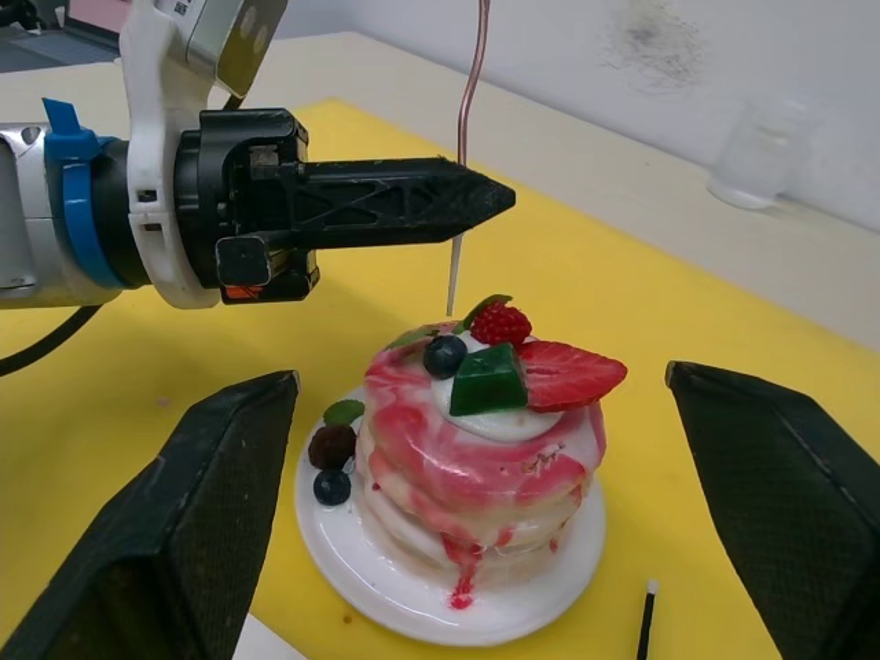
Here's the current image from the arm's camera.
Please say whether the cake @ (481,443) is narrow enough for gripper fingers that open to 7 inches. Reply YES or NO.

YES

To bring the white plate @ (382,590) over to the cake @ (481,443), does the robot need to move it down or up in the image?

Up

